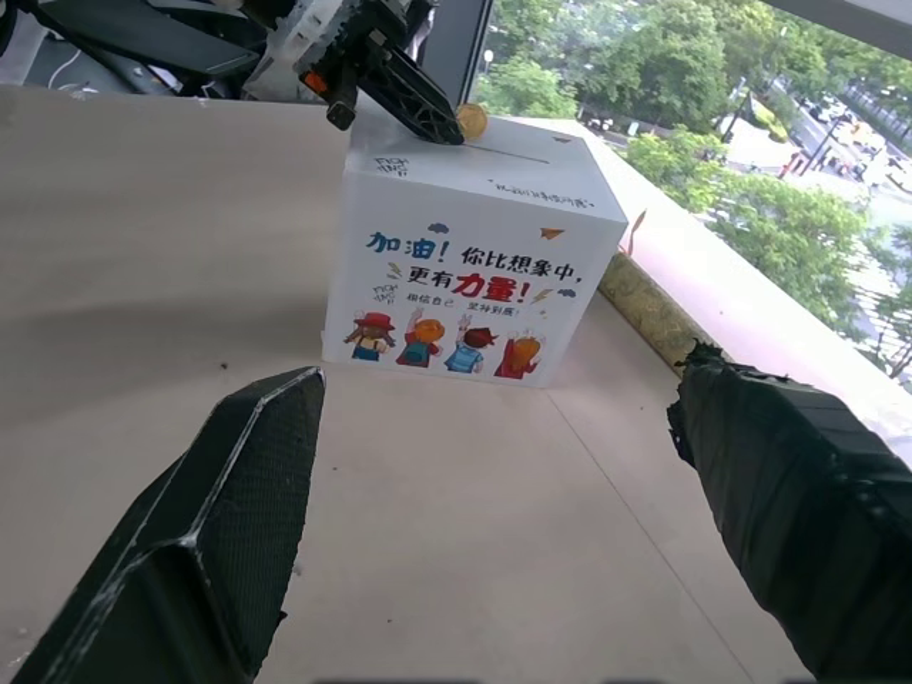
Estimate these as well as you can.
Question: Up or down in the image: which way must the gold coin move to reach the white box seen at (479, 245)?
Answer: Down

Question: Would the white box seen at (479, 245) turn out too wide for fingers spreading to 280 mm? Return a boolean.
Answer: False

